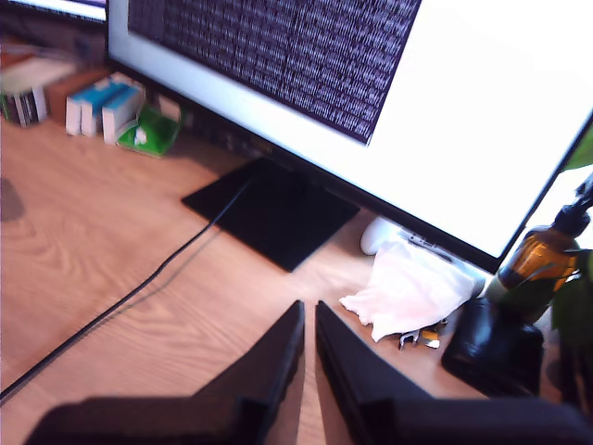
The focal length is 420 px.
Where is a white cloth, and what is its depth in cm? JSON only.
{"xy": [417, 287], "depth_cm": 45.2}
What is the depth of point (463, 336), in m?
0.439
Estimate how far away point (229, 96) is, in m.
0.480
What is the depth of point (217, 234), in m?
0.524
